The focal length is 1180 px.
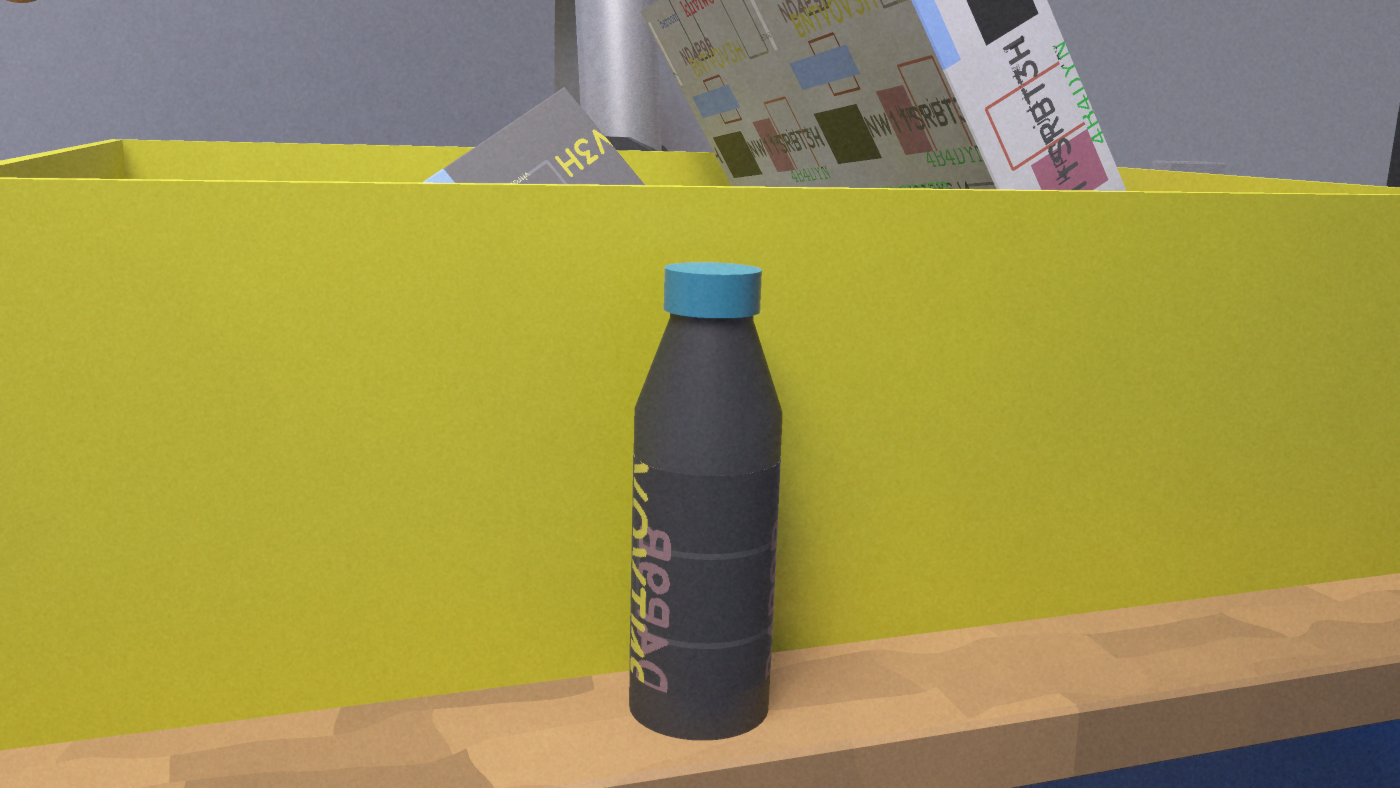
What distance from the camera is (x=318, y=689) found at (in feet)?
1.25

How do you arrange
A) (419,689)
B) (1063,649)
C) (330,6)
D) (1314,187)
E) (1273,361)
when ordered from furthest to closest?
(330,6), (1314,187), (1273,361), (1063,649), (419,689)

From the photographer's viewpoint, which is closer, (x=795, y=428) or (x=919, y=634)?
(x=795, y=428)

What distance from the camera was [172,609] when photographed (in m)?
0.36

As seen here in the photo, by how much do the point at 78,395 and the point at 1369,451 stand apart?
50.3 centimetres

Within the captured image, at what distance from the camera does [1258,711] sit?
1.411ft

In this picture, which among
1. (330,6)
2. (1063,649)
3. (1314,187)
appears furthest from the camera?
(330,6)

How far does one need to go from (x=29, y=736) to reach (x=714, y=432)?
22.7cm

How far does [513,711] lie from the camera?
0.39m

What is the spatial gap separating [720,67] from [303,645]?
1.300 ft

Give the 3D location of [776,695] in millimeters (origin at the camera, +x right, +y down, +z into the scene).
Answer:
(26, 103, 403)

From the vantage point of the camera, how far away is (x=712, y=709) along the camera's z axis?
37.0cm

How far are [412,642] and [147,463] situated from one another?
0.10m

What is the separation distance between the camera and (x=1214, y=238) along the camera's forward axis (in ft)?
1.51

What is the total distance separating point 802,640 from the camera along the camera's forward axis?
43.9 centimetres

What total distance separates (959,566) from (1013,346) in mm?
87

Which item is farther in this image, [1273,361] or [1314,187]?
[1314,187]

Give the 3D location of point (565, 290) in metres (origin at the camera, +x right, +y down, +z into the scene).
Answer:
(-0.043, -0.033, 0.379)

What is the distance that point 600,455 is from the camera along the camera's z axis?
39.6 cm

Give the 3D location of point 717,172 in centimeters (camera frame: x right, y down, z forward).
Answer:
(1.2, -15.1, 79.9)

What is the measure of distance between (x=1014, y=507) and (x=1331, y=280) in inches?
6.57

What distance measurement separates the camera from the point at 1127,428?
0.47 metres
